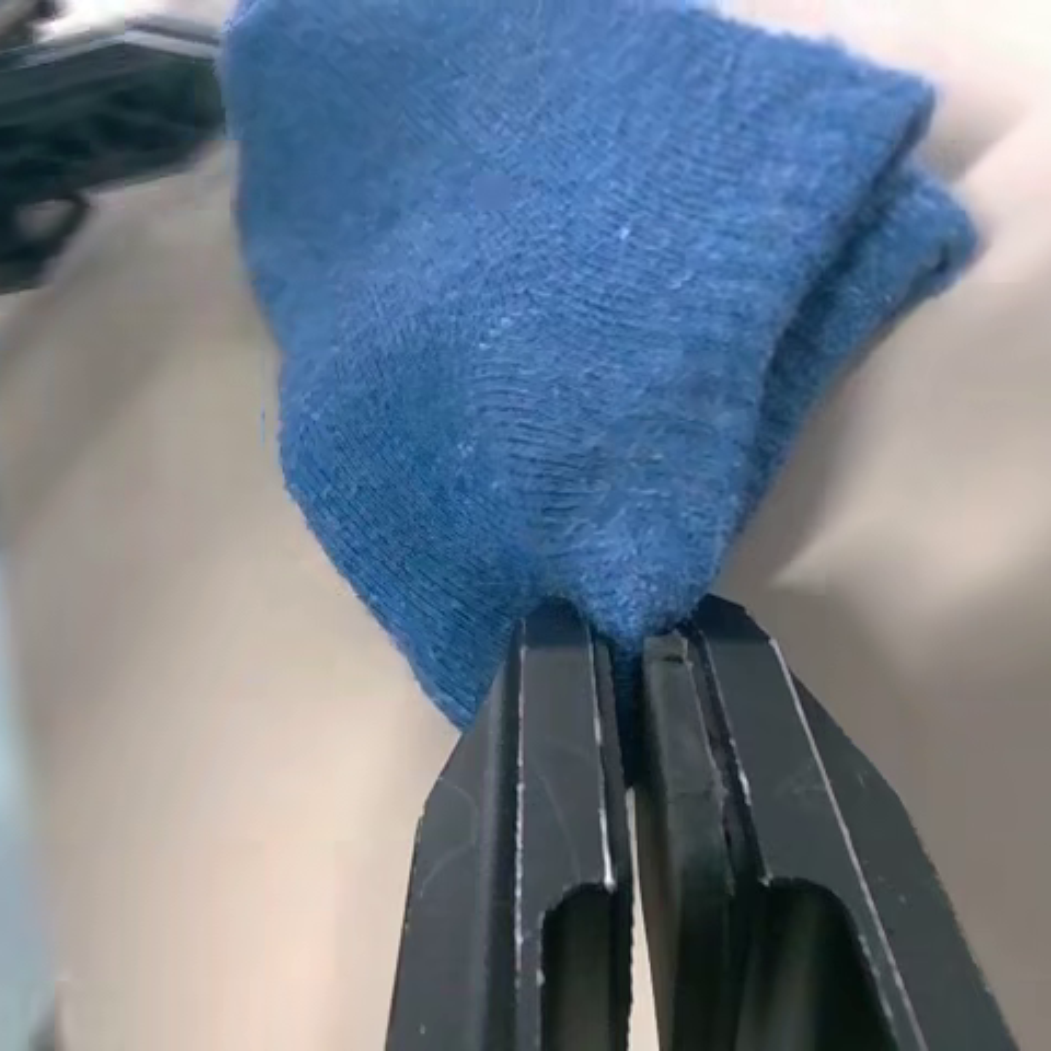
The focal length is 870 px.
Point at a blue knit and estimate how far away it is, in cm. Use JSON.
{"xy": [572, 246], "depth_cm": 10.8}
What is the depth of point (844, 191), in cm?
9.8
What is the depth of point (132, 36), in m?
0.18
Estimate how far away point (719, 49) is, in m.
0.11
